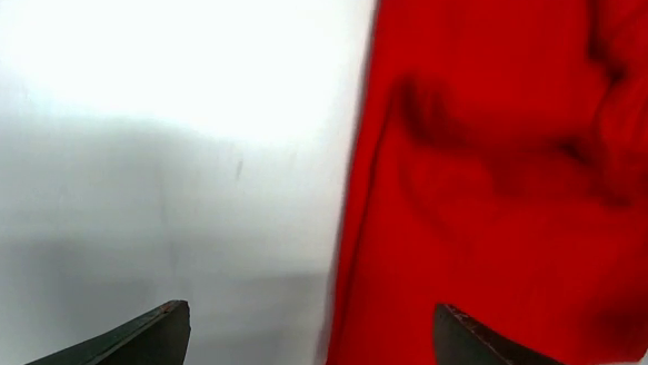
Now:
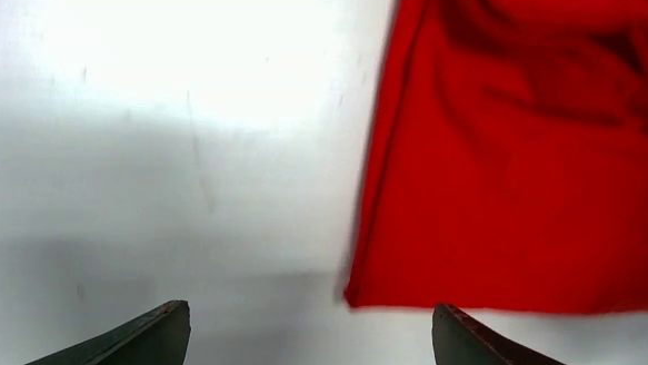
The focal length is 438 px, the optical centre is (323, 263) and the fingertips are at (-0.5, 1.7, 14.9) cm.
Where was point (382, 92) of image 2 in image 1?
[352, 185]
